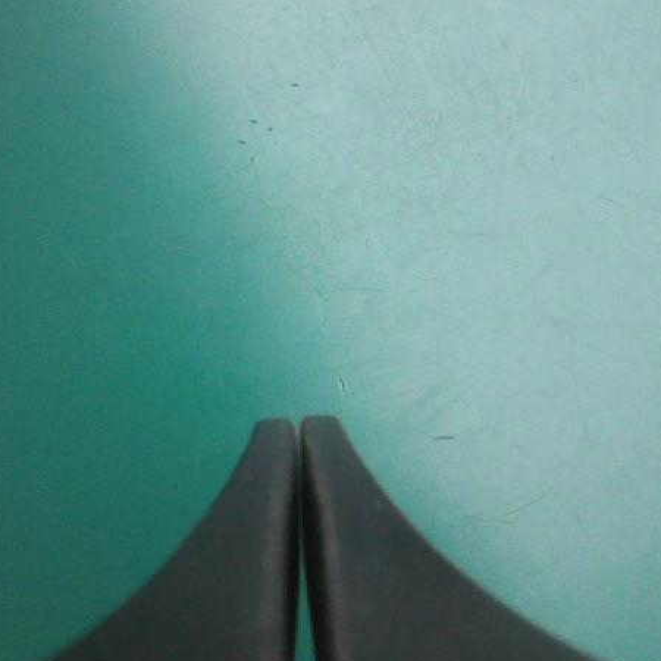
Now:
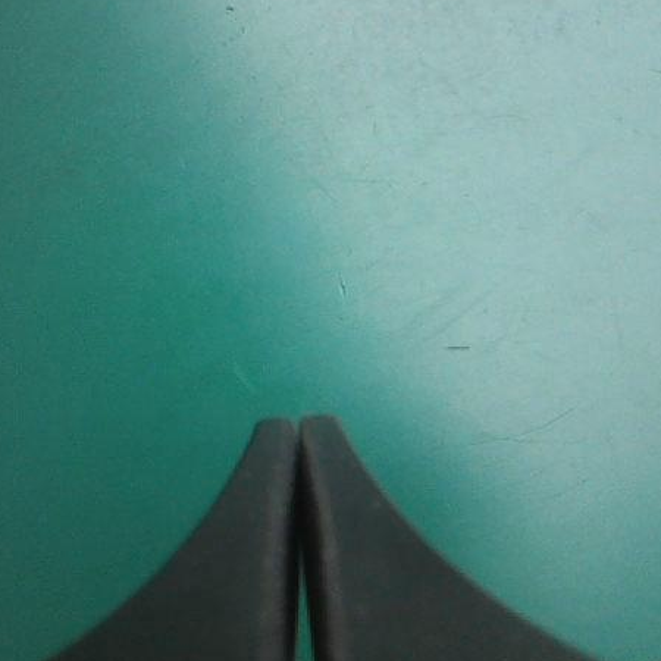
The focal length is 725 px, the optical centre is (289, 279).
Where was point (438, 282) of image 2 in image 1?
[425, 379]
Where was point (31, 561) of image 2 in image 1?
[54, 643]
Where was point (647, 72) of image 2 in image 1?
[596, 200]
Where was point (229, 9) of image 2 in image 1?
[241, 142]
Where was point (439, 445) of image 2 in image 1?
[430, 527]
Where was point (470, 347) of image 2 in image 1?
[455, 437]
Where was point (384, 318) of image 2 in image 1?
[378, 410]
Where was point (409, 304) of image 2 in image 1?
[400, 398]
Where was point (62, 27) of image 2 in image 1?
[94, 156]
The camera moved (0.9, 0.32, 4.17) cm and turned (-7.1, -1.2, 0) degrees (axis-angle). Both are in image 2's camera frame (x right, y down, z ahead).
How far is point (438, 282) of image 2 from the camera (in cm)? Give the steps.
Match in image 1: (425, 379)
Lens distortion: small
With the camera's turn undone = (425, 379) rotated by (7.1, 1.2, 0) degrees = (439, 289)
Disparity in y = 289 - 282 = 7 px, too small to triangulate
Estimated depth ≈ 29.0 cm
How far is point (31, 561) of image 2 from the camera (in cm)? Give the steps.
Match in image 1: (54, 643)
Lens distortion: small
With the camera's turn undone = (54, 643) rotated by (7.1, 1.2, 0) degrees = (82, 535)
Disparity in x = 82 - 31 = 51 px
Pixels from centre = 82 - 289 = -207 px
Depth = (focal length · move right - pixels from centre · move ahead) / disparity = (725 · 0.9 - (-207) · 4.17) / 51 = (652.5 - (-863.19)) / 51 = 1515.69 / 51 = 29.7 cm
